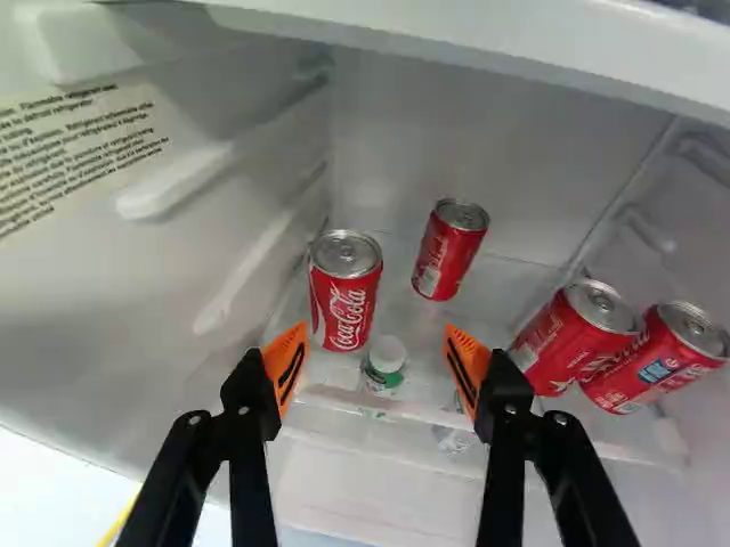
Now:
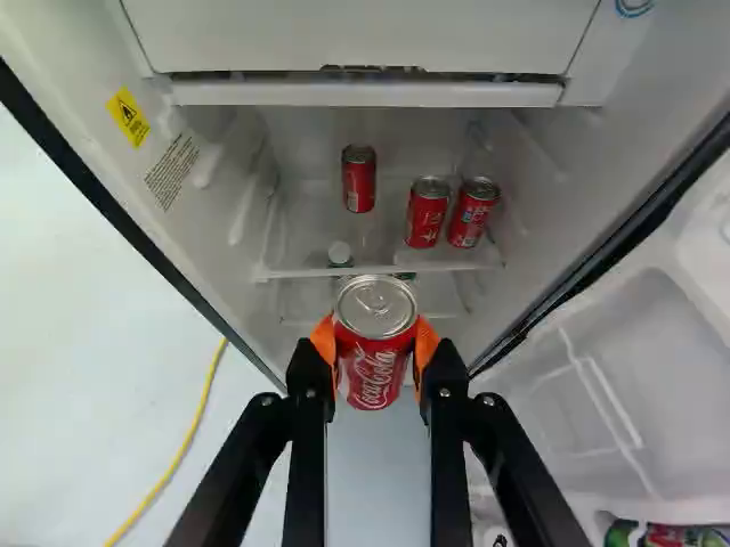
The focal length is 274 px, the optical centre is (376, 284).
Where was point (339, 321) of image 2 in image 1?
moved
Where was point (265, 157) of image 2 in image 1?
[316, 191]
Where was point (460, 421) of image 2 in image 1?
on the gripper
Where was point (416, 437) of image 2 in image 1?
out of view
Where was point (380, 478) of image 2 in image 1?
out of view
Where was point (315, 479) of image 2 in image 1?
on the gripper
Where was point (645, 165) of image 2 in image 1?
out of view
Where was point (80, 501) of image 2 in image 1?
out of view
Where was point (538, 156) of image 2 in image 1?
out of view
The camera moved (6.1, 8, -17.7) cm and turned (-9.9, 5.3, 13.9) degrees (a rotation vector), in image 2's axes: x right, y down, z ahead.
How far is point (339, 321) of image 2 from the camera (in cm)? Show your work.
Match in image 1: it moved, so can't triangulate
Depth ≈ 13.7 cm
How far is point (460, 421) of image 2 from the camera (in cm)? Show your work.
Match in image 1: it moves with the camera, so can't triangulate
Depth ≈ 11.6 cm
